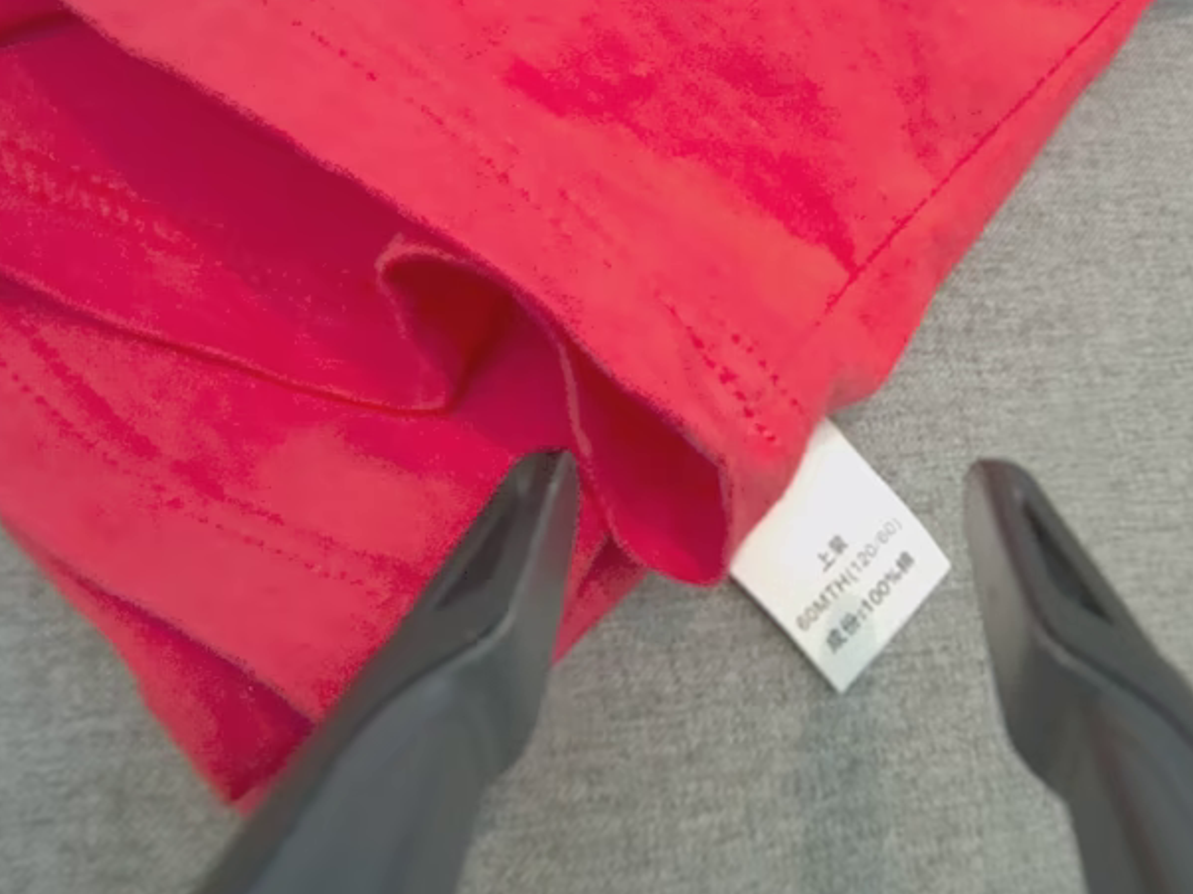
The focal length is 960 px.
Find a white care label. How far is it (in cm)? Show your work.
Location: (837, 560)
Edges: (769, 616), (899, 497)
Span in pixels = √((899 − 769)² + (616 − 497)²) = 176 px
Actual span ≈ 2.5 cm
Depth = focal length × actual span ÷ span in pixels = 960 × 2.5 ÷ 176 = 13.6 cm
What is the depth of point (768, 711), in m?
0.13
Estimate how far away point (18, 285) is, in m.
0.12
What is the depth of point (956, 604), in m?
0.14
